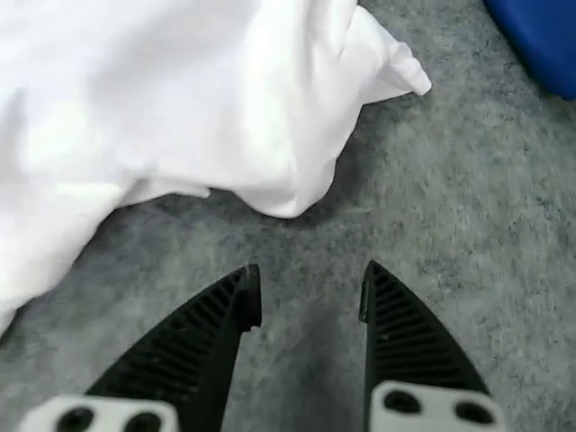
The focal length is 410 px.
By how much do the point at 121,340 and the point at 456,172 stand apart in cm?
17.7

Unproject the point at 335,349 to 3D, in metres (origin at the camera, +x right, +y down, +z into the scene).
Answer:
(0.026, 0.062, 0.182)

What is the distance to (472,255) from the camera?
20.1 centimetres

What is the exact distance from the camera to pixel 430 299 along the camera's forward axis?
0.634 feet

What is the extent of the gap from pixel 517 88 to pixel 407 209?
10.0 centimetres

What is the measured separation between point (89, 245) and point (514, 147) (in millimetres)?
216

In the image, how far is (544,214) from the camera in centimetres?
21.2

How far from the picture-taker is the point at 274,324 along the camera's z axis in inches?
7.10

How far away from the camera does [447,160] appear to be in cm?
21.1

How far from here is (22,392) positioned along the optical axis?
161mm

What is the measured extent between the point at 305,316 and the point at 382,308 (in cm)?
8.1

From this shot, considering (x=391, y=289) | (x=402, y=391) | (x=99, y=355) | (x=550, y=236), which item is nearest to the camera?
(x=402, y=391)

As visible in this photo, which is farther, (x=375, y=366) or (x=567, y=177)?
(x=567, y=177)

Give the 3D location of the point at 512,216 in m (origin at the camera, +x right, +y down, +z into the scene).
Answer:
(0.120, 0.003, 0.209)

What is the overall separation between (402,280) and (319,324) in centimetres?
4.5

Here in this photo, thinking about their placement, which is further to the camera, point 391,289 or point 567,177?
point 567,177

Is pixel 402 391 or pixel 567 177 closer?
pixel 402 391

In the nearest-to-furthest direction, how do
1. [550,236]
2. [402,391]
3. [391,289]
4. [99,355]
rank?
[402,391] < [391,289] < [99,355] < [550,236]

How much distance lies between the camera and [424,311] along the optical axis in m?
0.10

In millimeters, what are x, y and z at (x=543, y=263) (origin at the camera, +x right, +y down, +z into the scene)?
(133, 26, 206)

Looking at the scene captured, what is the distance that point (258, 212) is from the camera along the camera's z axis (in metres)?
0.19

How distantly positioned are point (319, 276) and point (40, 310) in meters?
0.12

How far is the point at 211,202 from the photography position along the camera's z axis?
0.616 ft
